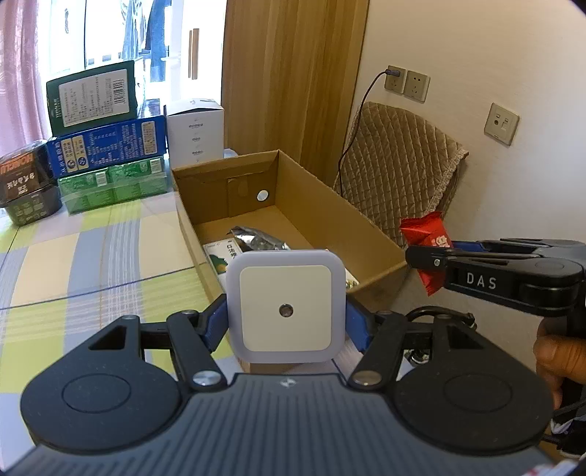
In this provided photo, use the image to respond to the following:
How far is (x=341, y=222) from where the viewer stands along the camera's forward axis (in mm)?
405

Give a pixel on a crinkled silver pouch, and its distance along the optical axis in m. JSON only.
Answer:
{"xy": [256, 238], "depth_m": 0.427}

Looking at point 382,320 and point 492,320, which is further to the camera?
point 492,320

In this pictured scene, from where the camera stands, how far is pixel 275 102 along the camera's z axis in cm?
78.9

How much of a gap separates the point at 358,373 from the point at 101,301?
16.88 inches

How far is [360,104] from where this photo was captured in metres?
0.865

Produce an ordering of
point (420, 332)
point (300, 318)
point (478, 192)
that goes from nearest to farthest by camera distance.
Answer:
point (420, 332) → point (300, 318) → point (478, 192)

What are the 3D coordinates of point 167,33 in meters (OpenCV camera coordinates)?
(-0.862, -1.437, 1.419)

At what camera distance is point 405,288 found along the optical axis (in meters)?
0.925

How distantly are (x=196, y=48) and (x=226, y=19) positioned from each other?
14.19 inches

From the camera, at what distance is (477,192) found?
0.604 metres

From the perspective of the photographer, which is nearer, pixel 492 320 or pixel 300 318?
pixel 300 318

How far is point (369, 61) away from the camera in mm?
791

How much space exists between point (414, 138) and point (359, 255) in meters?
0.497

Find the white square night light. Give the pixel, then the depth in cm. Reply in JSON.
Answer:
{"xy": [286, 307], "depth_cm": 13.1}

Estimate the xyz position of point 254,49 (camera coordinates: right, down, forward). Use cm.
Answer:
(-9.5, -52.4, 64.6)

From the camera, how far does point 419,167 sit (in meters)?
0.685

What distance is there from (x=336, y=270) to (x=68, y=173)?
60.7cm

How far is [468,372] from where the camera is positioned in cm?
5.3
